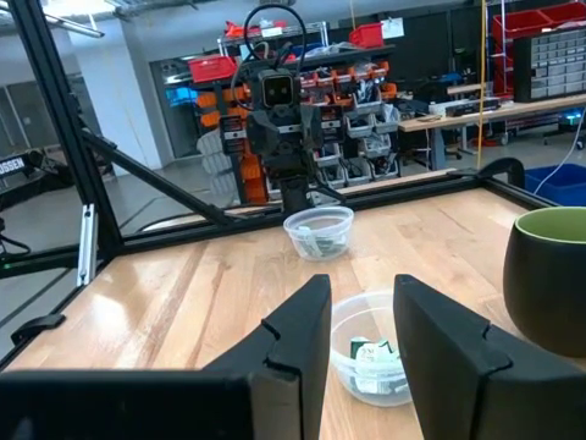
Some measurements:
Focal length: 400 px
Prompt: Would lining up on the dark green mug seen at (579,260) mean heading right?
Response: Yes.

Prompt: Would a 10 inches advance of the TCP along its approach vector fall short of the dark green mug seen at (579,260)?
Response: No.

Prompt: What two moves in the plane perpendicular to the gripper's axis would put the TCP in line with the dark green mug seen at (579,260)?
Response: Right by 6.8 inches and down by 2.7 inches.

